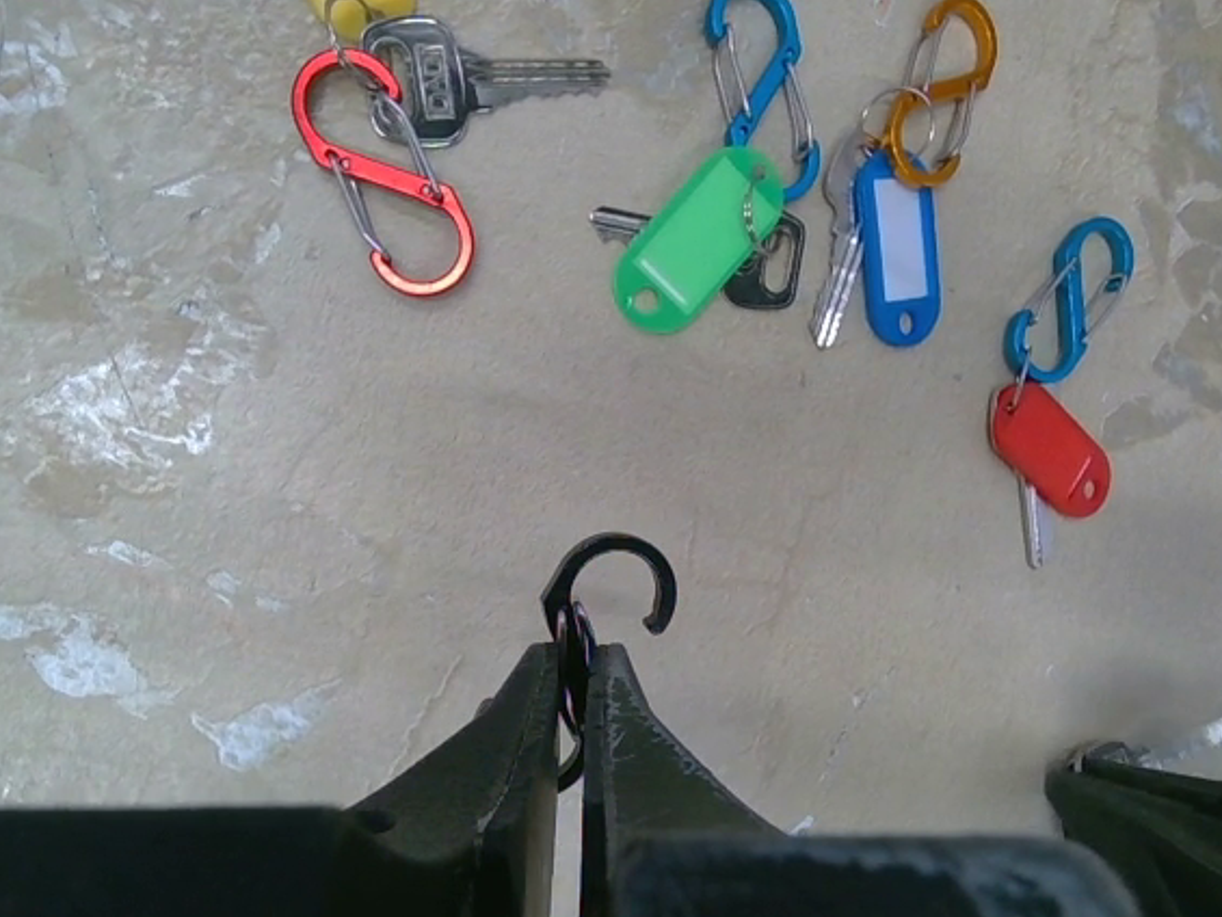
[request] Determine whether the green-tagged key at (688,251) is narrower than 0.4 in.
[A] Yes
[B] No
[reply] [B] No
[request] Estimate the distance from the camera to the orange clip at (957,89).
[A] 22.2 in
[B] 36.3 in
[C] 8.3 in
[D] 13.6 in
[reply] [C] 8.3 in
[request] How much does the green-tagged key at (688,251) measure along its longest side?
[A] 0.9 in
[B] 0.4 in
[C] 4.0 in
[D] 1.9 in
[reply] [D] 1.9 in
